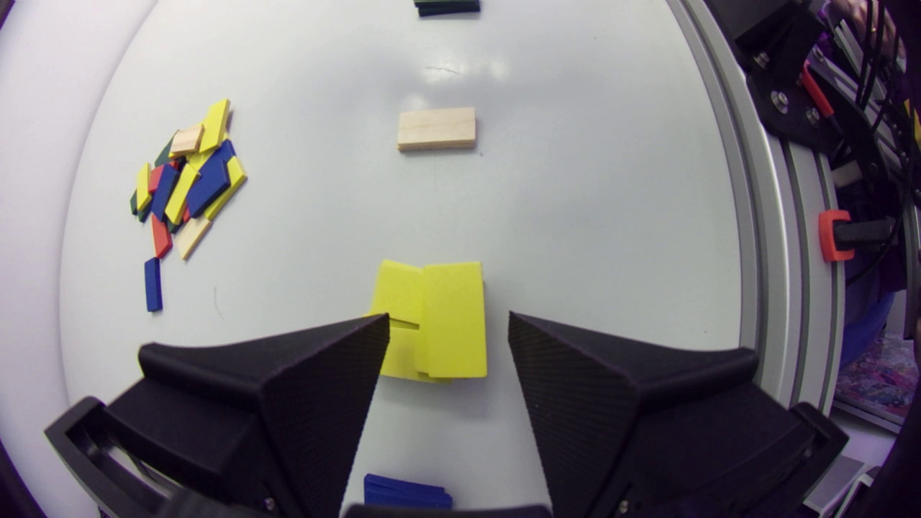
the yellow domino brick at (452, 326) major axis length	44 mm
